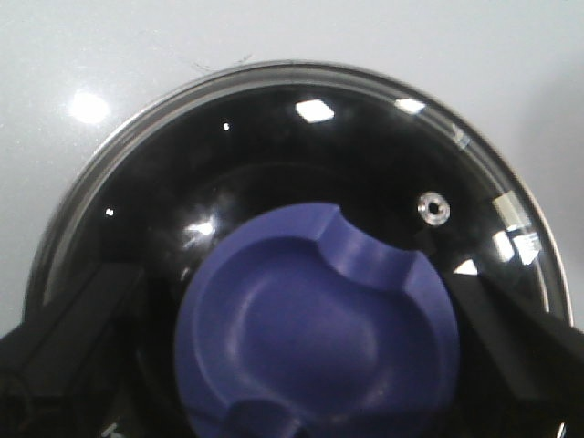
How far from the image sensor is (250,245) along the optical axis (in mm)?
88

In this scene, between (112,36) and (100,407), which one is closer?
(100,407)

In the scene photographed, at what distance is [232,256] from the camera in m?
0.088

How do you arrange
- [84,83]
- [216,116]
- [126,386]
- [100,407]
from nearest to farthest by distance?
1. [100,407]
2. [126,386]
3. [216,116]
4. [84,83]

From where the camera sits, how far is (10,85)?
0.231 m

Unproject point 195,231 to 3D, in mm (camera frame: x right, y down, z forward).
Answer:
(-31, 10, 147)

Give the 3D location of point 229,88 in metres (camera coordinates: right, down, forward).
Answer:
(-0.020, -0.035, 0.141)

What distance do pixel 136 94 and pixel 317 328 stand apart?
0.609 feet

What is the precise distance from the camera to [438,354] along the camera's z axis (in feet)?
0.296

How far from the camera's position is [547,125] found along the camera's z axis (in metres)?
0.252

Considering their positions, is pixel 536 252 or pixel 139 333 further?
pixel 536 252

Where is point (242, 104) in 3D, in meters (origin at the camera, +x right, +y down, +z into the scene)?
(-0.016, -0.030, 0.142)

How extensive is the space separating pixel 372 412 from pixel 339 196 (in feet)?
0.236

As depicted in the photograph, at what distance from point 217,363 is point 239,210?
0.221 ft

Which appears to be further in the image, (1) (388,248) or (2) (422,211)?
(2) (422,211)

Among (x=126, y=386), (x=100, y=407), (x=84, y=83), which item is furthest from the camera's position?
(x=84, y=83)

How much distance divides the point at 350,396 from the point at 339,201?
69 mm

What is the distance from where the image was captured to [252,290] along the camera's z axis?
0.092m

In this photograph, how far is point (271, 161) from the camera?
5.80 inches

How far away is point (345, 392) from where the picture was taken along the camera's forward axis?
0.089 meters

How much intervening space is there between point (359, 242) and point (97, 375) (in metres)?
0.054

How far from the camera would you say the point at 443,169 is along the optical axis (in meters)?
0.144

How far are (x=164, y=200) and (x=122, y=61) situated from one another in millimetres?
127
